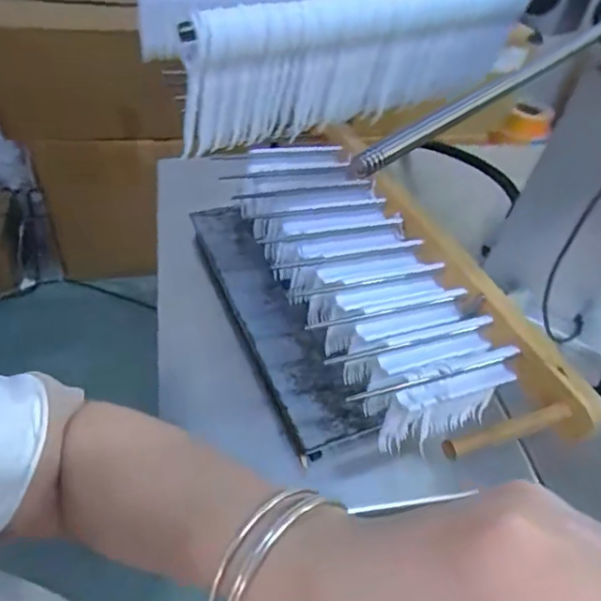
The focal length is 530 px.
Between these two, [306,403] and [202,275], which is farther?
[202,275]

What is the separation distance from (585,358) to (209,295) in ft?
1.405

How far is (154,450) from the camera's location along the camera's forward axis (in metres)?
0.269

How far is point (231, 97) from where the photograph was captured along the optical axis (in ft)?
0.793

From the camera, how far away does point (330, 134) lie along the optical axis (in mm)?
529

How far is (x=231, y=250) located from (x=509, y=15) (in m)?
0.334

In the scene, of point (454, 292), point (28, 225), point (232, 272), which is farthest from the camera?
point (28, 225)

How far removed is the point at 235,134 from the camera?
262 mm

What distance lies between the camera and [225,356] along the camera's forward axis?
2.379ft

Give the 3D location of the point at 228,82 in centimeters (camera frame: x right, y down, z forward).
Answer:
(-3.3, -9.8, 23.2)

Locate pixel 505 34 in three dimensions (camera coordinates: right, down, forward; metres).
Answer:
(0.122, -0.159, 0.311)

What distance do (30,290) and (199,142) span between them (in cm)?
159.6

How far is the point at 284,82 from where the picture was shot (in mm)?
250

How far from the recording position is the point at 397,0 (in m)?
0.255

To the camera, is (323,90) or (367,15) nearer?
(367,15)

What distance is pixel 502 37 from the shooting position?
312 mm

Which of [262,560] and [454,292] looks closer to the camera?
[262,560]

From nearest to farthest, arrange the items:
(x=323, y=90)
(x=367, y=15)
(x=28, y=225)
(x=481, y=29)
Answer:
(x=367, y=15) < (x=323, y=90) < (x=481, y=29) < (x=28, y=225)

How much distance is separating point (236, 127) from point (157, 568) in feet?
0.714

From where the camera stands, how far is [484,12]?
11.49 inches

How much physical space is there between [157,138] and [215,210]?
0.898m

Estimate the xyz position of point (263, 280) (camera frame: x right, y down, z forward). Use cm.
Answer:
(-3.7, -2.0, 52.6)
